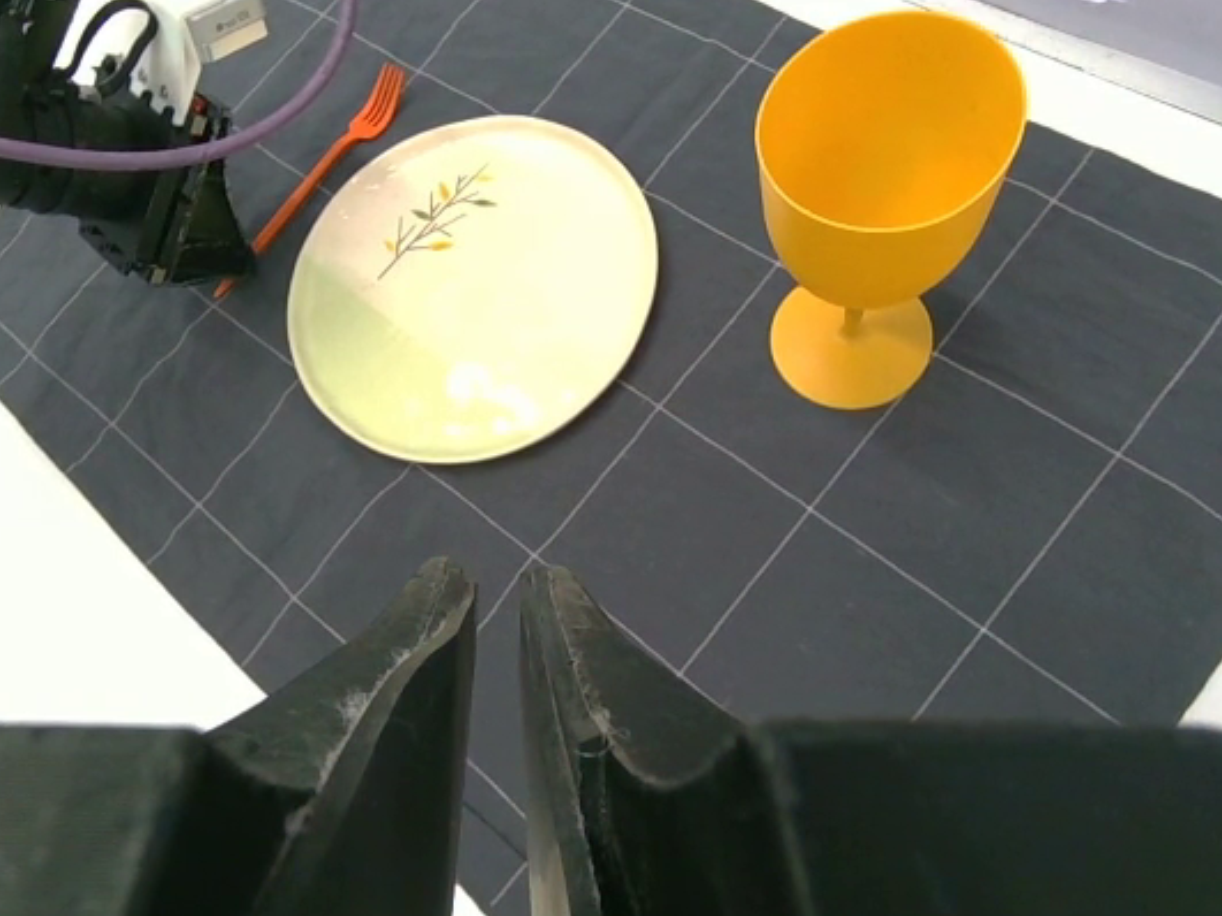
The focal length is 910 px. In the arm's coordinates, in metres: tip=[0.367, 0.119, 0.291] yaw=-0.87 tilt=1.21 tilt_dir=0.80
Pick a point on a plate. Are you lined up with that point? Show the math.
Plate: at (477, 277)
Going straight down, the gripper lands at: (668, 701)
Error right in the picture ≈ -0.092 m
Error up in the picture ≈ 0.227 m
Picture right, in the arm's axes = (cos(yaw), sin(yaw)) = (cos(-0.87), sin(-0.87)) = (0.645, -0.764)
Picture up, in the arm's axes = (-sin(yaw), cos(yaw)) = (0.764, 0.645)
Move = error right × picture right + error up × picture up = -0.092 × (0.645, -0.764) + 0.227 × (0.764, 0.645) = (0.114, 0.217) m
New position = tip + move = (0.367, 0.119) + (0.114, 0.217) = (0.481, 0.336) m
Distance to move = √(0.114² + 0.217²) = 0.245 m
Lined up (within 0.02 m)? 0.245 ≥ 0.02, so no
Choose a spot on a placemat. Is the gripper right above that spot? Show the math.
Placemat: at (1018, 542)
Going straight down, the gripper lands at: (668, 701)
Error right in the picture ≈ 0.154 m
Error up in the picture ≈ 0.063 m
Picture right, in the arm's axes = (cos(yaw), sin(yaw)) = (cos(-0.87), sin(-0.87)) = (0.645, -0.764)
Picture up, in the arm's axes = (-sin(yaw), cos(yaw)) = (0.764, 0.645)
Move = error right × picture right + error up × picture up = 0.154 × (0.645, -0.764) + 0.063 × (0.764, 0.645) = (0.147, -0.077) m
New position = tip + move = (0.367, 0.119) + (0.147, -0.077) = (0.514, 0.042) m
Distance to move = √(0.147² + (-0.077)²) = 0.166 m
Lined up (within 0.02 m)? 0.166 ≥ 0.02, so no
